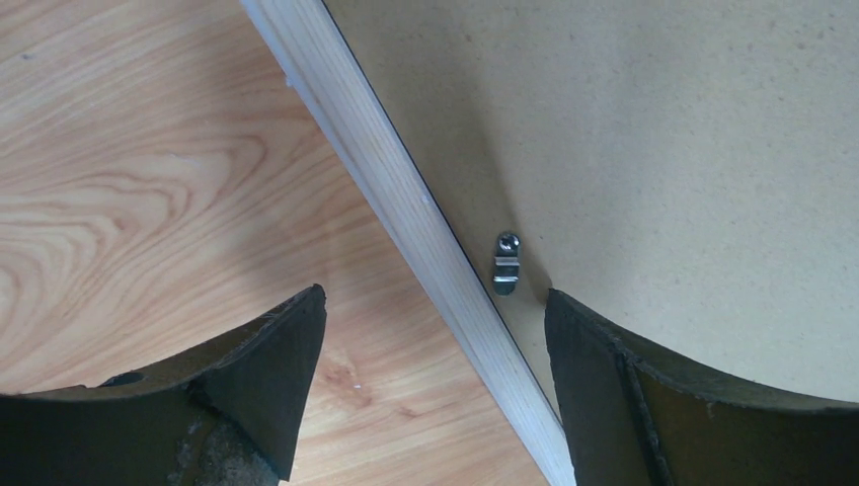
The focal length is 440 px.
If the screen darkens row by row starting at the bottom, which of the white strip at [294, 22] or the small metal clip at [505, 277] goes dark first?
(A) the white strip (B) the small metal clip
(B)
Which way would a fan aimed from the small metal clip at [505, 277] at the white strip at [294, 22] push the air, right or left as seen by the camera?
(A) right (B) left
(B)
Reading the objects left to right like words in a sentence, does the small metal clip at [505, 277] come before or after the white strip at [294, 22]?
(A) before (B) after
(B)
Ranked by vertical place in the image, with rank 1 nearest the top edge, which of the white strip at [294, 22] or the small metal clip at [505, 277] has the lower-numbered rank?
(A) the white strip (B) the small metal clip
(A)
